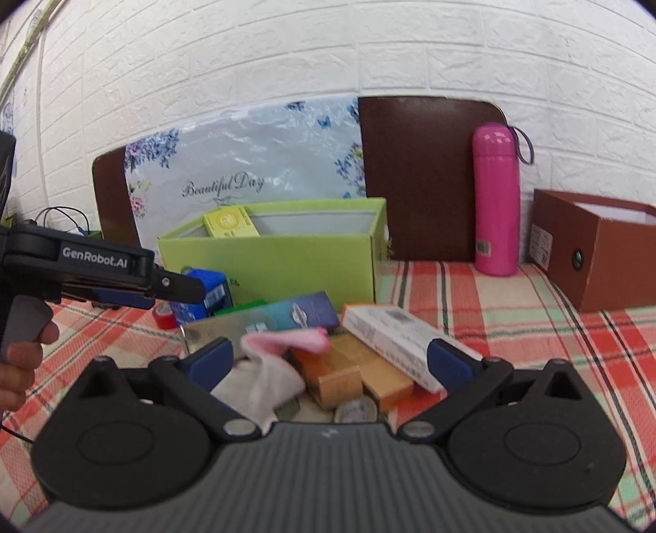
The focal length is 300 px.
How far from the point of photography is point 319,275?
0.31 meters

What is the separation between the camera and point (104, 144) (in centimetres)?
54.0

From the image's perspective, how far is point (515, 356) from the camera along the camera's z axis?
9.11 inches

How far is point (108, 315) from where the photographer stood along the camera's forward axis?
1.176 ft

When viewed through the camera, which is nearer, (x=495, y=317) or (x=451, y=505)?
(x=451, y=505)

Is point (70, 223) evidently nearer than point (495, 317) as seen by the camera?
No

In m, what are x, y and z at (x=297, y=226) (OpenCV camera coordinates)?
(-0.049, -0.060, 0.469)

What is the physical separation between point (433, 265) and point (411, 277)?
0.159ft

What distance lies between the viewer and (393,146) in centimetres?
40.1

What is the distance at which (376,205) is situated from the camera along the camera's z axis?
0.42m

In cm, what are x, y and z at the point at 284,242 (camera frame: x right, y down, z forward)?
(-4.5, -2.3, 30.7)

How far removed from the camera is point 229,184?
47.9 cm

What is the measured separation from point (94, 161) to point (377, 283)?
72.2cm

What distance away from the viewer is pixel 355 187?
0.43m

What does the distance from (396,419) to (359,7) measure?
525 mm

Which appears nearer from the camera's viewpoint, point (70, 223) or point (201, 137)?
point (201, 137)

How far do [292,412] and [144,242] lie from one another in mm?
548

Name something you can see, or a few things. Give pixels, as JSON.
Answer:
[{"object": "pink cloth", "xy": [287, 340]}]
